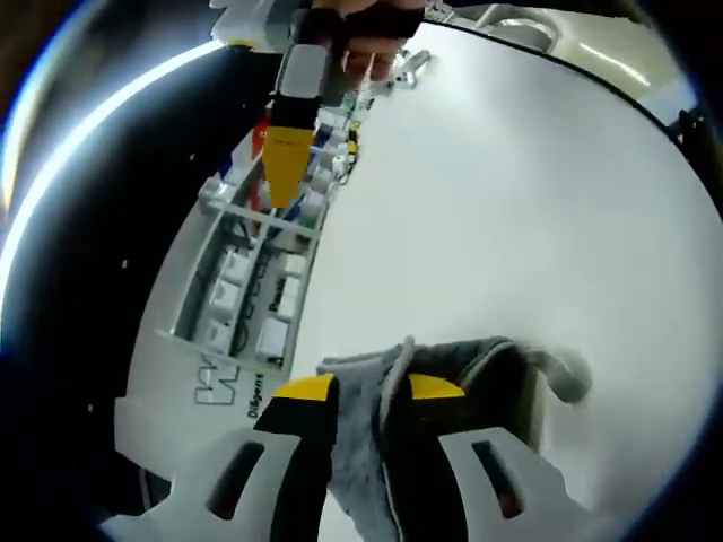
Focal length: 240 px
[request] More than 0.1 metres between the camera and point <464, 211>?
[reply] Yes.
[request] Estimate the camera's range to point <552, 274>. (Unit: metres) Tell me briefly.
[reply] Approximately 0.096 metres.
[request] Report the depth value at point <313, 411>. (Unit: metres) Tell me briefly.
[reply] Around 0.075 metres.
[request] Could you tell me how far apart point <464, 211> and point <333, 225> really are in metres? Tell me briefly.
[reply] Around 0.815 metres, point to point.
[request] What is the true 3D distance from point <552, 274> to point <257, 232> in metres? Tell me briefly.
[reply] Around 3.301 metres.
